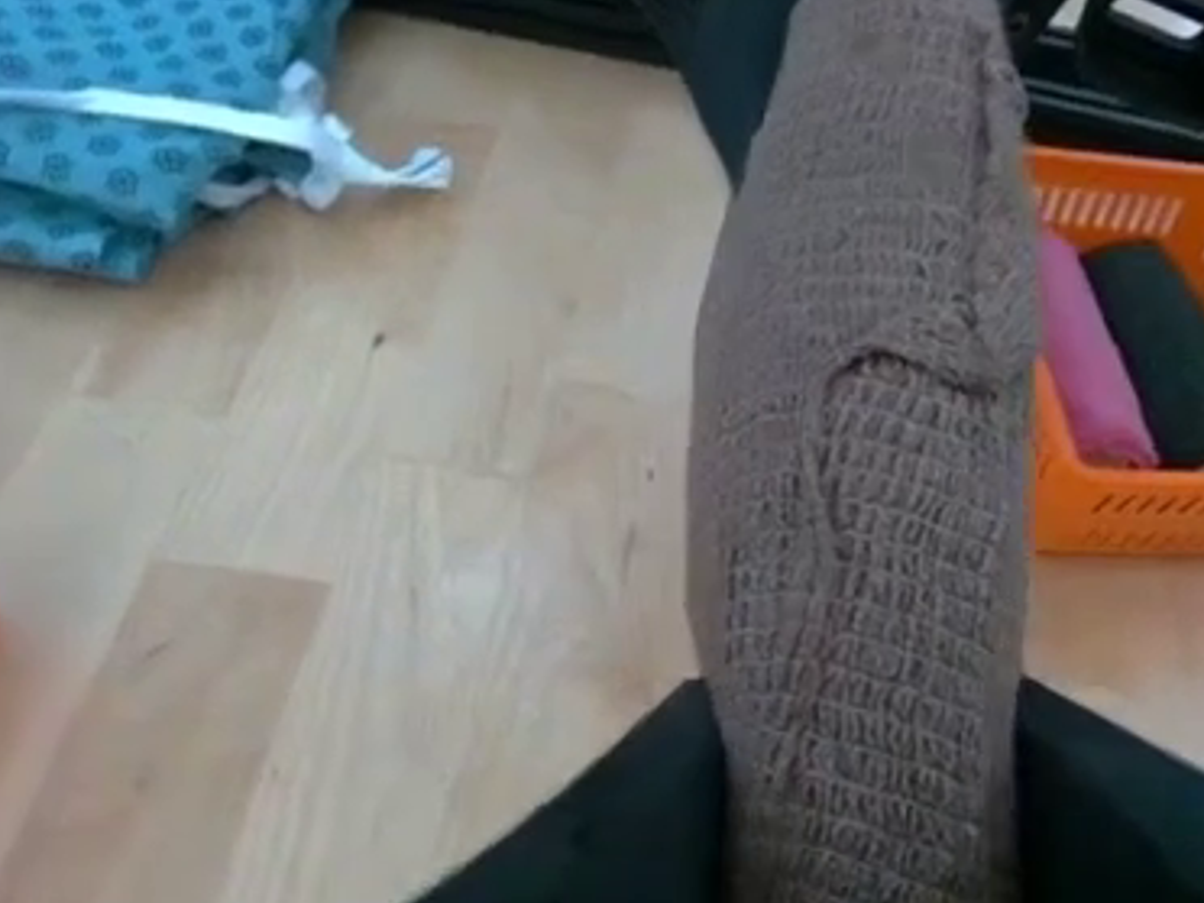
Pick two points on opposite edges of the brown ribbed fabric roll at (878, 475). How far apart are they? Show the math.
Physical span ≈ 3.0 cm
Endpoints: (690, 469), (1026, 481)
Span in the image = sqrt((1026 - 690)^2 + (481 - 469)^2) = 336 px
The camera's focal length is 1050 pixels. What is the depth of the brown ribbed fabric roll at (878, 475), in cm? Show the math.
Distance from the camera = focal length * physical span / span in the image = 1050 * 3.0 / 336 = 9.4 cm
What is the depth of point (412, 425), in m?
0.332
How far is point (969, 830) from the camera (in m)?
0.083
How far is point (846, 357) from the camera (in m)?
0.088
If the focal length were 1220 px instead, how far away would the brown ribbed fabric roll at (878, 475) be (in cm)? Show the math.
Distance from the camera = focal length * physical span / span in the image = 1220 * 3.0 / 336 = 10.9 cm
